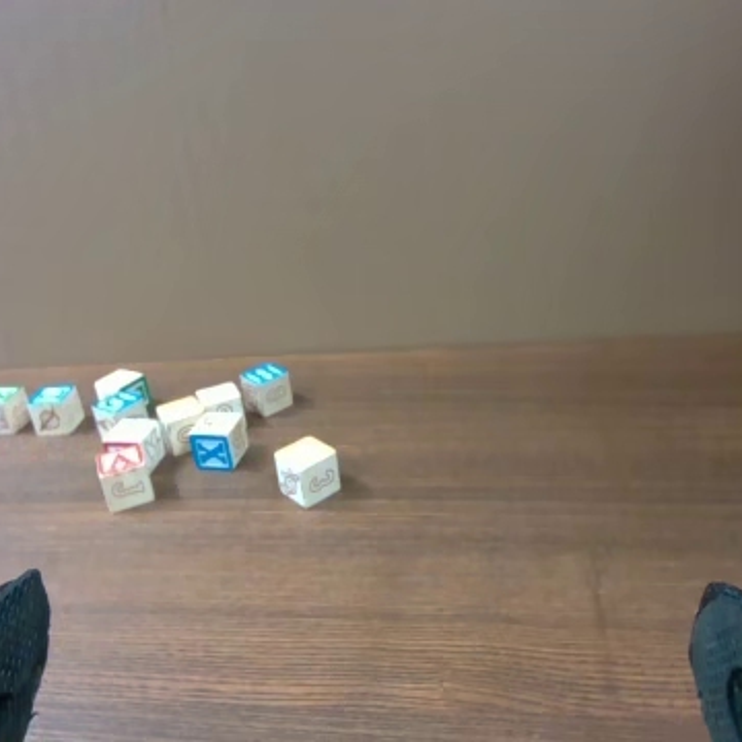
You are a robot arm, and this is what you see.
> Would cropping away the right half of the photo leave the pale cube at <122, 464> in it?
yes
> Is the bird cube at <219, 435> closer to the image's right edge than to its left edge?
no
